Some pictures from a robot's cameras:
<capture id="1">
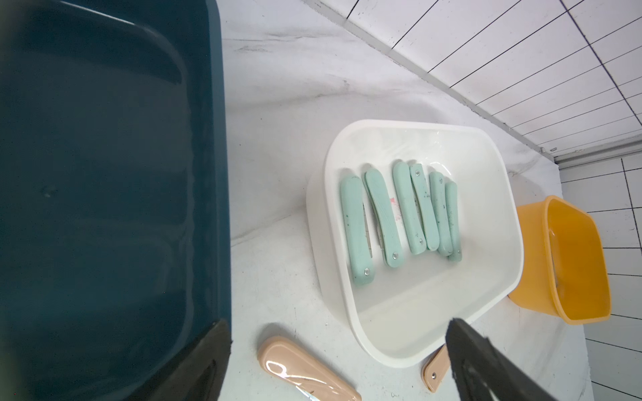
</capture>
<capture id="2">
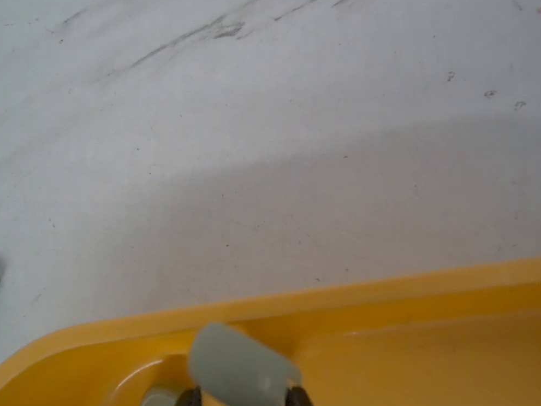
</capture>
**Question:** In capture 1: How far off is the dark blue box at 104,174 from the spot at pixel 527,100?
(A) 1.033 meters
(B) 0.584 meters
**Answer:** B

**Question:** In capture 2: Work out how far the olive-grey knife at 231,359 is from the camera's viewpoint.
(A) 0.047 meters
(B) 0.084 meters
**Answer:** B

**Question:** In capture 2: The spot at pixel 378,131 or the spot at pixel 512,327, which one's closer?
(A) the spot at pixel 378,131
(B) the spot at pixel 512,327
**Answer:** B

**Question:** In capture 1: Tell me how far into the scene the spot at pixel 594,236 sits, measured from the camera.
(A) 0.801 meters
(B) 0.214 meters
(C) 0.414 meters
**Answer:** C

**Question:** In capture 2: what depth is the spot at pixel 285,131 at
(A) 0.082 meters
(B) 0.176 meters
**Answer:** B

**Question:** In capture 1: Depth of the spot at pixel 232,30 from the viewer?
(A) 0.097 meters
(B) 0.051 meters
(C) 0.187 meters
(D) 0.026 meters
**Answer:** C

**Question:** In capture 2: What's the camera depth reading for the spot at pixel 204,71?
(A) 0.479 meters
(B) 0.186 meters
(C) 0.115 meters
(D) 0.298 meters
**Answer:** B

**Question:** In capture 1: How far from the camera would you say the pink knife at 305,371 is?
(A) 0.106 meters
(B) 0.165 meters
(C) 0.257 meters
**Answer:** B

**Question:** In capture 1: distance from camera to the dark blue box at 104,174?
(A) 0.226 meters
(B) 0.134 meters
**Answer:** B

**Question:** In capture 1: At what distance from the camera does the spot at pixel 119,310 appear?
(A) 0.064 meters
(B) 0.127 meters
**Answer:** B

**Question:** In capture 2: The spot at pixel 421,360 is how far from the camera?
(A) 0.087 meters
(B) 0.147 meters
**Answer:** B

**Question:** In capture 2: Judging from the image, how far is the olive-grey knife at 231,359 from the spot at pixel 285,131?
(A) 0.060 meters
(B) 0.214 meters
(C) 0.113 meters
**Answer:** C

